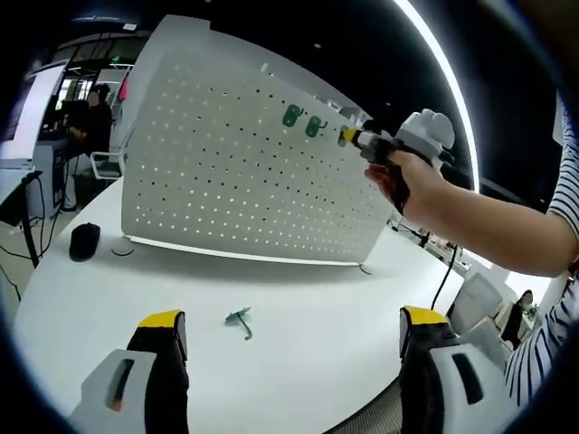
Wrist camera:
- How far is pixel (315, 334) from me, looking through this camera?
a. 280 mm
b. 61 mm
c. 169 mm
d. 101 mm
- a
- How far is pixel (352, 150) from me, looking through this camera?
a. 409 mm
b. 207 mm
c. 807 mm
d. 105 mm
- a
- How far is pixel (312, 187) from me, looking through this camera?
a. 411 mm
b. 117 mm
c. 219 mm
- a
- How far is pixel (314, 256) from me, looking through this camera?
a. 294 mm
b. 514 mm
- b
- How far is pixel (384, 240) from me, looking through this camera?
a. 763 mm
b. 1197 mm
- b
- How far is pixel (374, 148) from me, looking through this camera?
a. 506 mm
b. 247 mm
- b
